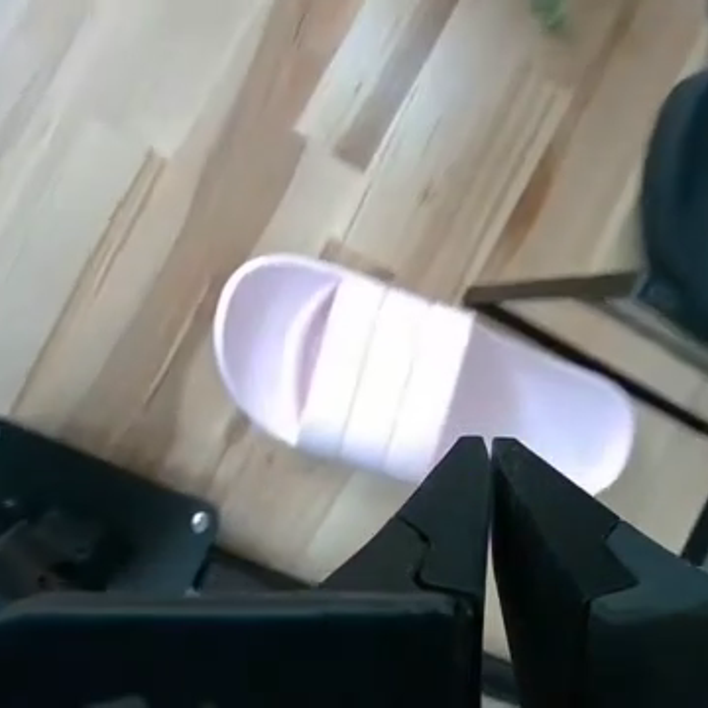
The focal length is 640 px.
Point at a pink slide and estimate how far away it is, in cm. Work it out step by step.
Position in the image: (368, 374)
Edge pixels: (389, 474), (449, 308)
Apparent size = √((449 − 389)² + (474 − 308)²) = 177 px
Physical size ≈ 8.8 cm
Distance = focal length × physical size ÷ apparent size = 640 × 8.8 ÷ 177 = 31.8 cm
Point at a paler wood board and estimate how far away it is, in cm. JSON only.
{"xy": [75, 148], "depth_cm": 31.3}
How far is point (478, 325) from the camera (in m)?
0.39
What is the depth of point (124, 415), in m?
0.33
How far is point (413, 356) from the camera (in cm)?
31.4
